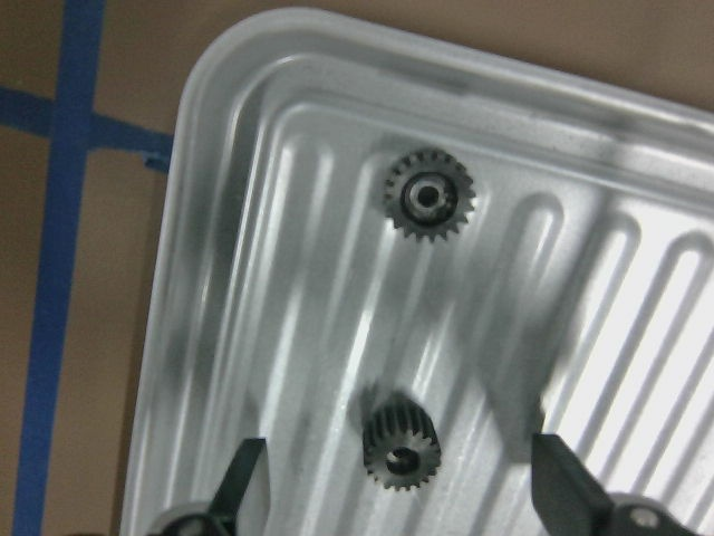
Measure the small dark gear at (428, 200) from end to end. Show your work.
Physical span: about 2.0 cm
Edge pixels: (423, 235), (436, 148)
Span in pixels = sqrt((436 - 423)^2 + (235 - 148)^2) = 88 px
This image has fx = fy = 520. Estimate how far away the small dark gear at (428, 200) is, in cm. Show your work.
Depth = focal length * physical span / span in pixels = 520 * 2.0 / 88 = 11.8 cm
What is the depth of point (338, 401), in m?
0.145
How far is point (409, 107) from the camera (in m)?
0.121
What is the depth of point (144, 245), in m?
0.138
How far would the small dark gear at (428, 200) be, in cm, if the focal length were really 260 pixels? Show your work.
Depth = focal length * physical span / span in pixels = 260 * 2.0 / 88 = 5.9 cm
